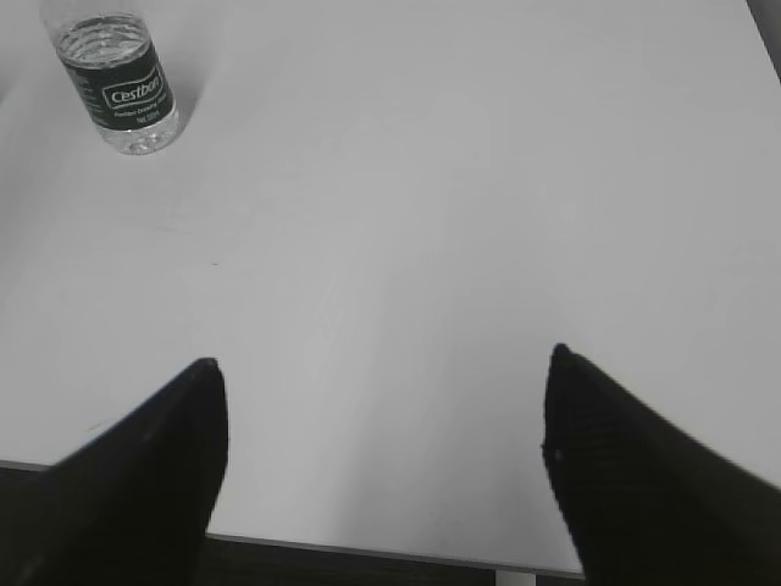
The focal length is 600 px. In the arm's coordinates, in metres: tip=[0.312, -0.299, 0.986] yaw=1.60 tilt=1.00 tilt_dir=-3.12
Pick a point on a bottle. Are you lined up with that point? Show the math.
Bottle: pixel (116, 73)
Spot straight below the gripper: (376, 557)
Gap right in the picture ≈ -0.170 m
Gap up in the picture ≈ 0.283 m
Picture right, in the arm's axes = (cos(yaw), sin(yaw)) = (cos(1.60), sin(1.60)) = (-0.029, 1.000)
Picture up, in the arm's axes = (-sin(yaw), cos(yaw)) = (-1.000, -0.029)
Move = gap right × picture right + gap up × picture up = -0.170 × (-0.029, 1.000) + 0.283 × (-1.000, -0.029) = (-0.278, -0.178) m
Goal = tip + move = (0.312, -0.299) + (-0.278, -0.178) = (0.034, -0.477) m
Distance to move = √((-0.278)² + (-0.178)²) = 0.330 m
Lined up (within 0.02 m)? 0.330 ≥ 0.02, so no
